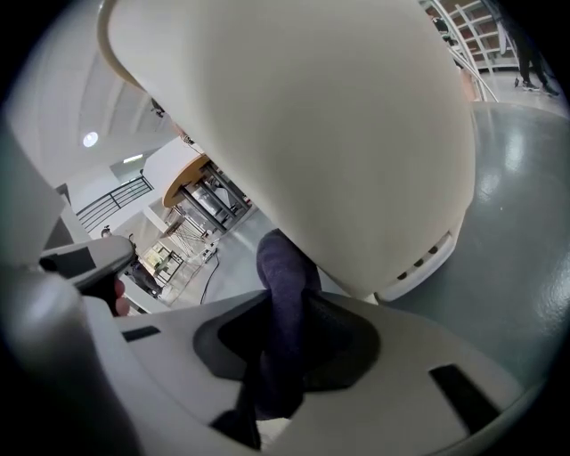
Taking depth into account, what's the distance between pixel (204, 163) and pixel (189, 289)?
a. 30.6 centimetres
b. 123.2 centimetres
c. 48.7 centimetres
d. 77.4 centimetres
b. 123.2 centimetres
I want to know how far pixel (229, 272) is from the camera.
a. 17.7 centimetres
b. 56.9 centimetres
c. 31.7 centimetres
b. 56.9 centimetres
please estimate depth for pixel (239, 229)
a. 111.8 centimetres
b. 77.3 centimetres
a. 111.8 centimetres
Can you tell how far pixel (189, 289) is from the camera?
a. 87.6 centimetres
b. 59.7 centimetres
a. 87.6 centimetres
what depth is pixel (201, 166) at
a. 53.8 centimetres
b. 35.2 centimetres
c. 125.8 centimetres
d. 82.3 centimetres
c. 125.8 centimetres
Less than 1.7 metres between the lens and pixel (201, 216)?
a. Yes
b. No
b. No
